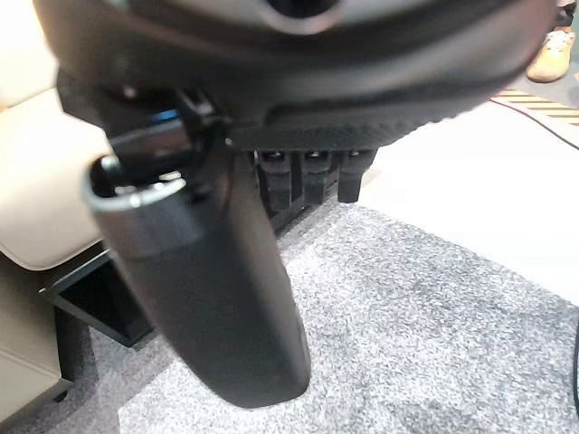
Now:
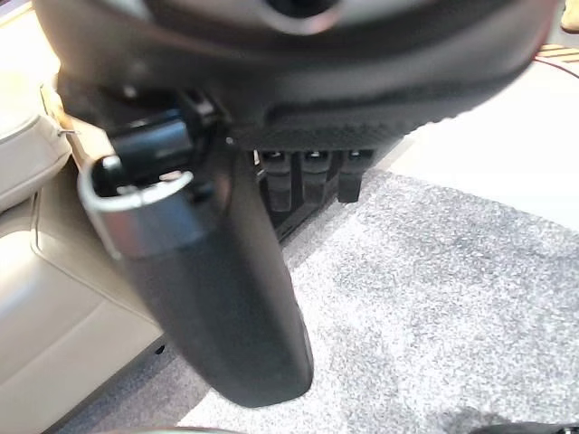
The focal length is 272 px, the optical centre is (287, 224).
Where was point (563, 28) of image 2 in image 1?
[528, 77]
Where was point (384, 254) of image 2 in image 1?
[339, 294]
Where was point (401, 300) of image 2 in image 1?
[352, 352]
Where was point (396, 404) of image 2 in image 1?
out of view
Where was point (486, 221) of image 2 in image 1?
[447, 266]
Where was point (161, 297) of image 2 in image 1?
on the gripper
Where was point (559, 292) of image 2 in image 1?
[521, 355]
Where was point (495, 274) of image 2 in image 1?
[454, 328]
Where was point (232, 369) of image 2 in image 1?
on the gripper
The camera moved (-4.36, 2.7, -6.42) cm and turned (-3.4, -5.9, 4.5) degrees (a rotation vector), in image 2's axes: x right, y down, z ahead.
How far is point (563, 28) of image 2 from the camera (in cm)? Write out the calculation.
Match in image 1: (528, 77)
Lens distortion: too large to triangulate
Depth ≈ 77.6 cm
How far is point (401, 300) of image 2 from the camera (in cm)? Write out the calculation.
Match in image 1: (352, 352)
Lens distortion: small
Without the rotation = (352, 352) rotated by (3.4, 5.9, -4.5) degrees = (390, 330)
Disparity in y = 330 - 300 = 30 px
Pixels from centre = 330 - 224 = 106 px
Depth = (focal length · move down - pixels from centre · move ahead) / disparity = (272 · 2.7 - 106 · (-6.42)) / 30 = (734.4 - (-680.52)) / 30 = 1414.92 / 30 = 47.2 cm
